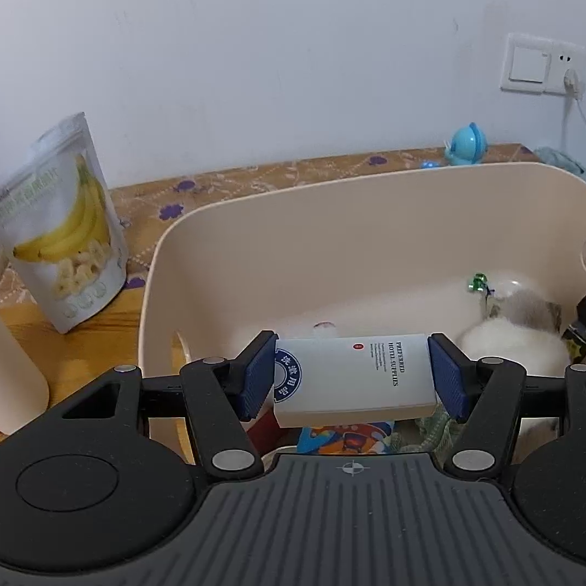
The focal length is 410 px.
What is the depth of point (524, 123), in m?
0.597
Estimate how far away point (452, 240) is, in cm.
30.7
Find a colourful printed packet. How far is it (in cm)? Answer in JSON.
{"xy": [350, 436], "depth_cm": 19.2}
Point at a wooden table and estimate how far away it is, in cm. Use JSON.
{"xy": [104, 340], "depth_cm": 28.4}
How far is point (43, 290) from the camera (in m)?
0.258
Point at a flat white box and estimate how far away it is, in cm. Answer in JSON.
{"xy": [355, 378], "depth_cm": 13.3}
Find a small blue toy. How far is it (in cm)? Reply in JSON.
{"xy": [467, 143], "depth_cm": 46.7}
